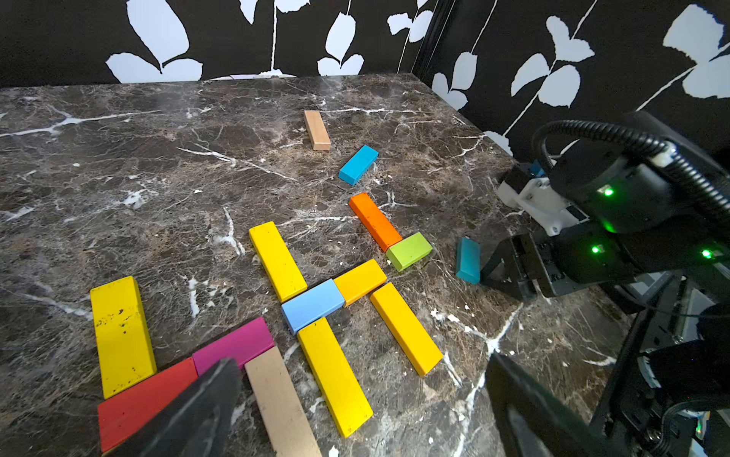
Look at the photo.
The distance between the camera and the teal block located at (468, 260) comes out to 35.9cm.
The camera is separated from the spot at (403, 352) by 27.4cm.
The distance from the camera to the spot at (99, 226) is 26.9cm.
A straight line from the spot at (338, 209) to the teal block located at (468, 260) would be 19.6cm long.
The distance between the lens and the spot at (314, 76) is 64.1cm.
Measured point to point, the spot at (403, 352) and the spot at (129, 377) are 23.7cm apart.
